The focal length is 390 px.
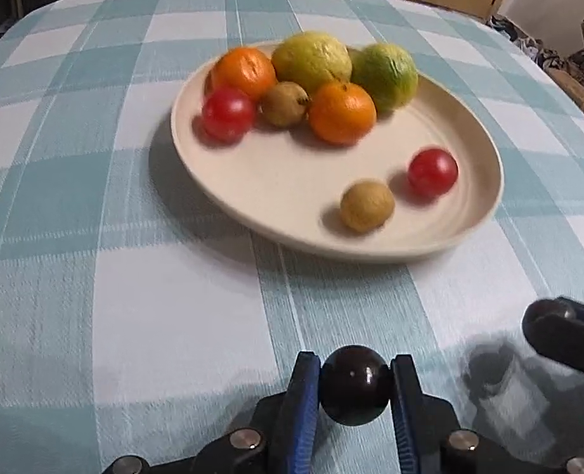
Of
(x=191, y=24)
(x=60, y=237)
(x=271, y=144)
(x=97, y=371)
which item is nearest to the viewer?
(x=97, y=371)

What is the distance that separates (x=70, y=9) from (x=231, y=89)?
1.216 feet

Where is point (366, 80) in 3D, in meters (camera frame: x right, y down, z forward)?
(0.051, -0.115, 0.266)

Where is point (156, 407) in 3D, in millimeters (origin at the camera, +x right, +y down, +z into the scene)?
(-60, 70, 147)

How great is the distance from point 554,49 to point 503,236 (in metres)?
2.645

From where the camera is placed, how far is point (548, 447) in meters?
0.147

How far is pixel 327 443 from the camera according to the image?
146mm

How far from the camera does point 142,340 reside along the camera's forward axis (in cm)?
16.4

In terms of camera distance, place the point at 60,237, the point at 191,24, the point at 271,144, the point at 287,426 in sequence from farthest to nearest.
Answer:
the point at 191,24, the point at 271,144, the point at 60,237, the point at 287,426

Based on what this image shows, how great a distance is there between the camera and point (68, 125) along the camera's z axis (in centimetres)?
24.7

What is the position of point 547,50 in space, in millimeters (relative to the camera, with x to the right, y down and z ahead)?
(1522, -1218, 1841)

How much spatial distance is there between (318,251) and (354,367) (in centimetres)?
7.2

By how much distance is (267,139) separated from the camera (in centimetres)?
25.2

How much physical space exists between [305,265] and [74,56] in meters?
0.315

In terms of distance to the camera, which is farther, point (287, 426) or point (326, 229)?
point (326, 229)

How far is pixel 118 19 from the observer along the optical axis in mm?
366

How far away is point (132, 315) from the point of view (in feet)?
0.560

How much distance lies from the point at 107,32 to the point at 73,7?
0.446 feet

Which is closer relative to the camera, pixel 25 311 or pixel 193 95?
pixel 25 311

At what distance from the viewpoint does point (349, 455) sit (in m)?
0.144

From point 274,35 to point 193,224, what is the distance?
25.9 cm

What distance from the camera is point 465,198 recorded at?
23.6cm
